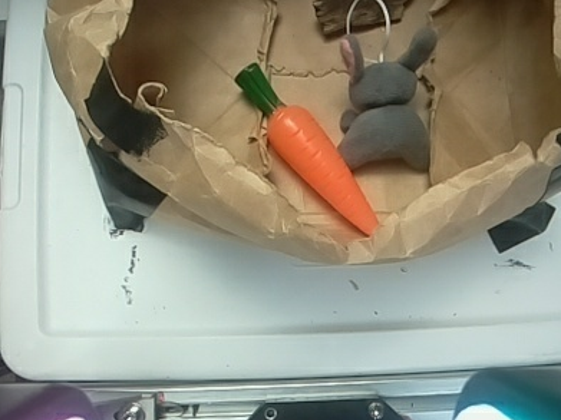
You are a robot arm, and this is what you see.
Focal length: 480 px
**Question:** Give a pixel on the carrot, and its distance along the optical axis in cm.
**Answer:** [314, 155], 28 centimetres

